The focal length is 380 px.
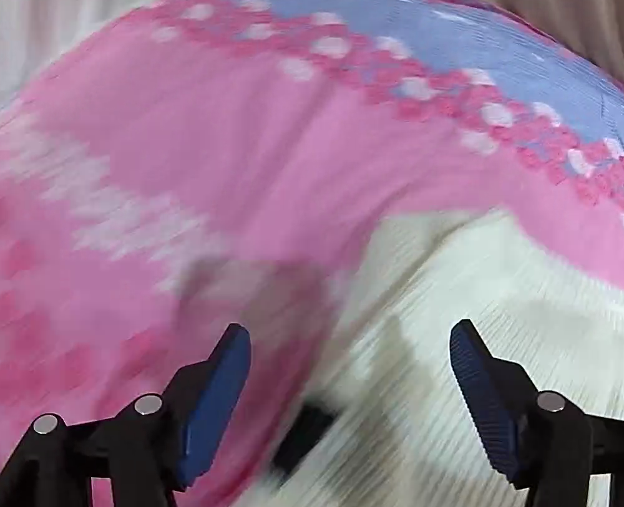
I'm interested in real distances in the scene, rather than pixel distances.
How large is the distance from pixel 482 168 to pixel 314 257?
0.17 m

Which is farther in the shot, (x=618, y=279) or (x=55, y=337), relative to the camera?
(x=618, y=279)

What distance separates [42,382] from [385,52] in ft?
1.39

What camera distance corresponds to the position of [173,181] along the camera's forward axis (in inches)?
10.73

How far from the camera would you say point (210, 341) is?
0.22 m

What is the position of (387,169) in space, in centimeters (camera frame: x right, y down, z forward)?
(5.8, -6.4, 28.7)

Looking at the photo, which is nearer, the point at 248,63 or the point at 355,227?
the point at 355,227

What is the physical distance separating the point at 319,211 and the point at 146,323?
13.9 centimetres

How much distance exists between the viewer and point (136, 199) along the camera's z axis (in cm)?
26.4

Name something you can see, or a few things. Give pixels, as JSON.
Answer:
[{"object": "sweater", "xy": [568, 320]}]

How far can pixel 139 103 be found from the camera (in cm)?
30.8

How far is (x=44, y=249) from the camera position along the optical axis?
238 mm

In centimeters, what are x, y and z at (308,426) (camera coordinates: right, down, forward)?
(-0.3, 7.0, 14.4)

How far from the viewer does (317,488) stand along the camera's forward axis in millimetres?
130

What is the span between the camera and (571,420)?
0.06 metres

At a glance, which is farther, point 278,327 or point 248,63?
point 248,63

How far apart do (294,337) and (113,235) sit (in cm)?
14.7

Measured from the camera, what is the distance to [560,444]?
5.6 centimetres
